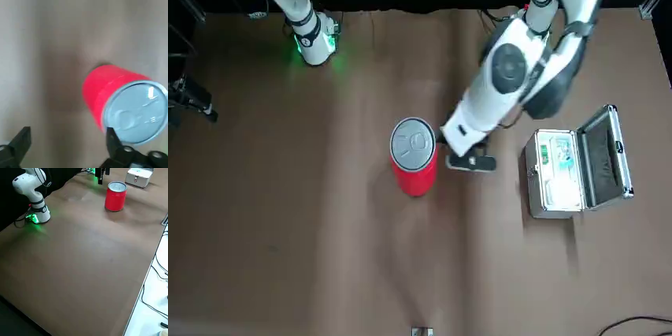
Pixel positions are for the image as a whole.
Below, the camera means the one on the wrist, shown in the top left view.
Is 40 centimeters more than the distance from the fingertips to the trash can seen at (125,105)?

Yes.

